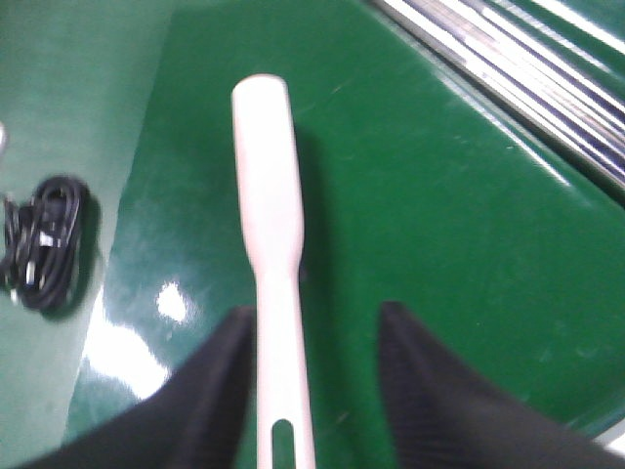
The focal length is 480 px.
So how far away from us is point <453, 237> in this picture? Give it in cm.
34.7 cm
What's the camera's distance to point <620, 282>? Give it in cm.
33.1 cm
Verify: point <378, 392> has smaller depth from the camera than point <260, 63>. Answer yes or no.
yes
